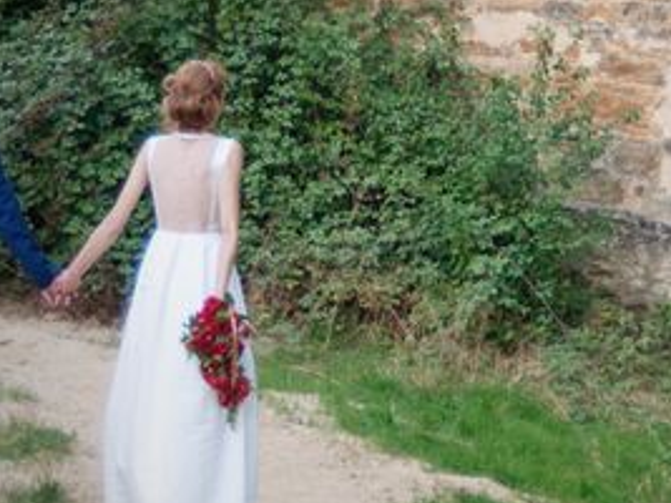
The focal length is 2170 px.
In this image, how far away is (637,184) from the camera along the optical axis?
37.2ft

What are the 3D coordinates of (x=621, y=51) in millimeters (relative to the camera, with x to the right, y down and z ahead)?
(1498, -1045, 11297)

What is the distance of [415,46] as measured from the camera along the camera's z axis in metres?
11.5

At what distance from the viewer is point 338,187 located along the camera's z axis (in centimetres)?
1082

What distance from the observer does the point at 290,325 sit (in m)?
10.4

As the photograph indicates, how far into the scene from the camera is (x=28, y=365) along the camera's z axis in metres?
9.38

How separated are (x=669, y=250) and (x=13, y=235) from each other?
503 cm

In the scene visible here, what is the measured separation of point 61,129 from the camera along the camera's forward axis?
1072 cm

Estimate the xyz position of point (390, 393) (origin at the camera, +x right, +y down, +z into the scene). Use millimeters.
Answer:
(241, 616, 9495)

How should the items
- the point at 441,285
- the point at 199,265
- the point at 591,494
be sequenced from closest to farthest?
the point at 199,265 → the point at 591,494 → the point at 441,285

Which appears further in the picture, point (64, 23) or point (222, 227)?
point (64, 23)

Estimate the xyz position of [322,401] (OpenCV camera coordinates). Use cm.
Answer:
(-5, 62, 915)

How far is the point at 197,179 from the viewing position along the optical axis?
22.7 ft

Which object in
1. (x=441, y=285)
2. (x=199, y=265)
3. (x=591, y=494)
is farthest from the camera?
(x=441, y=285)

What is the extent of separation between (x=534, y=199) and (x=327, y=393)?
6.46 ft

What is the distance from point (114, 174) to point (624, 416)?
2.77 m

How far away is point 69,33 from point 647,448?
3.90 metres

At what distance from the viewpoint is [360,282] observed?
10455mm

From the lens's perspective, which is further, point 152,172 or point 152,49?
point 152,49

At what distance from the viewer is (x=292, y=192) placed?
10853 mm

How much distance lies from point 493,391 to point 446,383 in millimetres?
217

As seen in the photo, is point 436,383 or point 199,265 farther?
point 436,383

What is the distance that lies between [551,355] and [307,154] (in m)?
1.67
